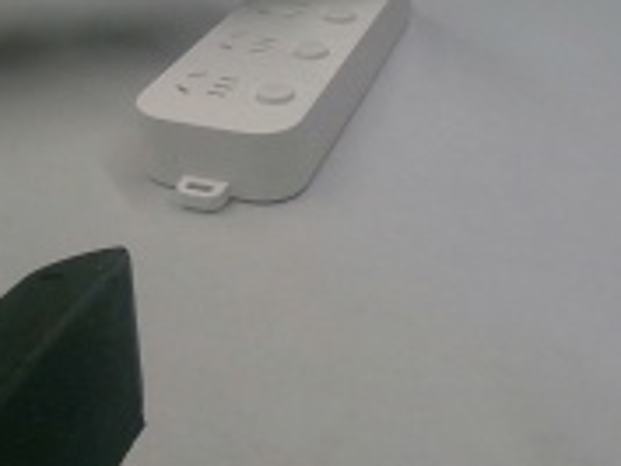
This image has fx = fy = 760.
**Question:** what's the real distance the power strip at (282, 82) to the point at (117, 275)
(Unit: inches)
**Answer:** 9.0 inches

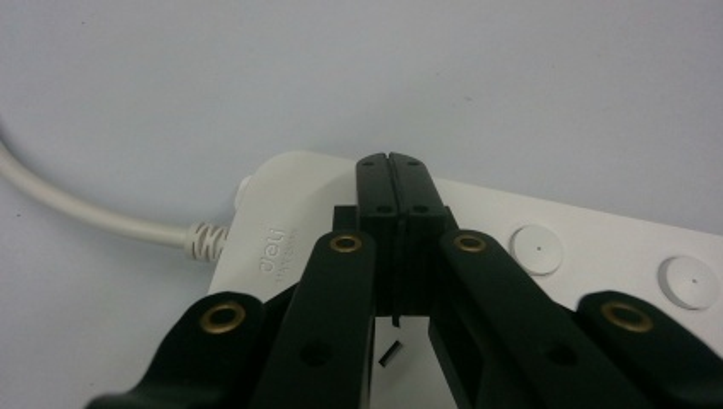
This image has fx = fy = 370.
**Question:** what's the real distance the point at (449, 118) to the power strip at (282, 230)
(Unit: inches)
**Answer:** 3.6 inches

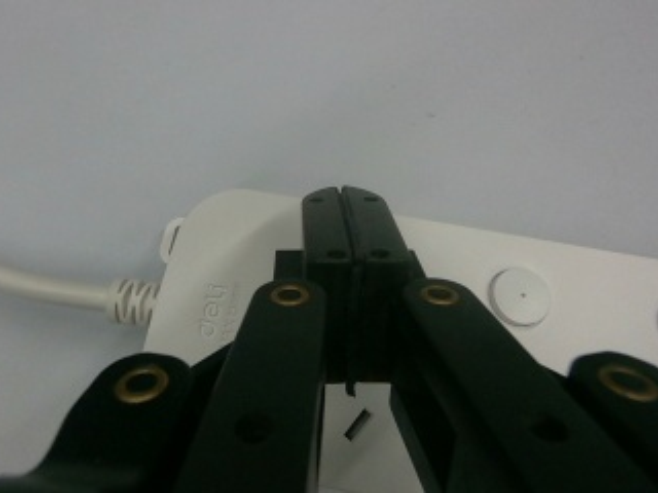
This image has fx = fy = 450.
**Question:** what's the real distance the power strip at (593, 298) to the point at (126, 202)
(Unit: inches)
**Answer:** 5.7 inches

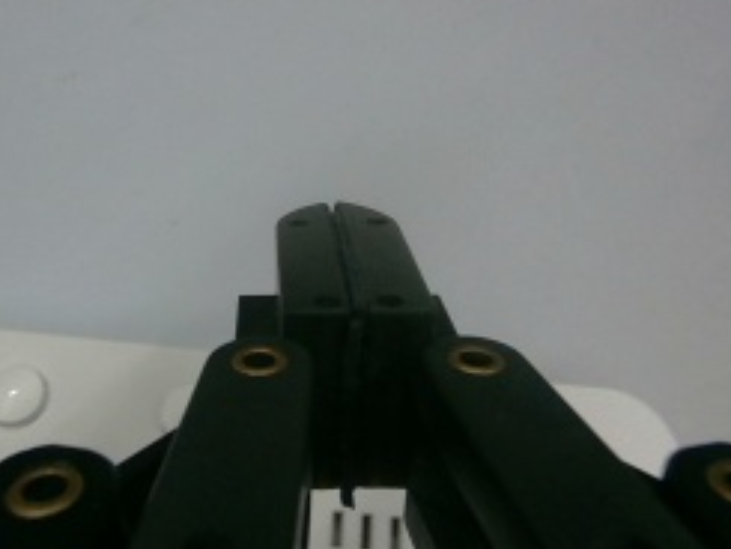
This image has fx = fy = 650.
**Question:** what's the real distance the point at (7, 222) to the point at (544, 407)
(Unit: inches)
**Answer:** 7.5 inches

